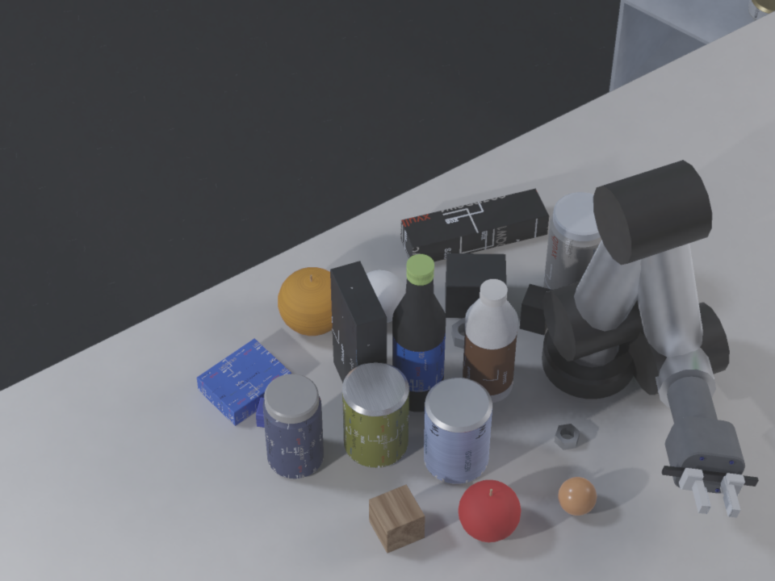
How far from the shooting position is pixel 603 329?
2.15m

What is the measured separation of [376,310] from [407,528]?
24.1cm

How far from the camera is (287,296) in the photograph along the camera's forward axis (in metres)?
2.25

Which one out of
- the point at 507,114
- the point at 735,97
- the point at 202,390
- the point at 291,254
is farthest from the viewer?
the point at 507,114

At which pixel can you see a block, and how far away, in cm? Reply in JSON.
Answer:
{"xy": [396, 518], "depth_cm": 207.6}

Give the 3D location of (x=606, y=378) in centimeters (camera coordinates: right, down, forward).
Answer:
(25.4, 10.2, 220.9)

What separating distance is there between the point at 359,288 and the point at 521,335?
0.27 m

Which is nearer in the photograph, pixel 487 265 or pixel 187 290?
pixel 487 265

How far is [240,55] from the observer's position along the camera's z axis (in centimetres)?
386.0

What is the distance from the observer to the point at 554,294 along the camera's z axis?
216.7 cm

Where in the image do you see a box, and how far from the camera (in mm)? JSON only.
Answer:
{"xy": [356, 319], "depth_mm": 2087}

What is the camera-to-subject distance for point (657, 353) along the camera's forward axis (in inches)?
85.25

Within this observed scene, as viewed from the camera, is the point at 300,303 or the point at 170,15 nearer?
the point at 300,303

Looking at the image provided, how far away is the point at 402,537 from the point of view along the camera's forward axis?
209.0cm

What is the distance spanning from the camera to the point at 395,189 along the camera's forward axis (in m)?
3.63

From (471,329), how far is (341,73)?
1.76 m

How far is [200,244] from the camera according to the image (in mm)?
3541

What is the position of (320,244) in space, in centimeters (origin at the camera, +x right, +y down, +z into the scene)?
(-8.3, -5.8, 238.5)

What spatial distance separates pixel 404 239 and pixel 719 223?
40.0cm
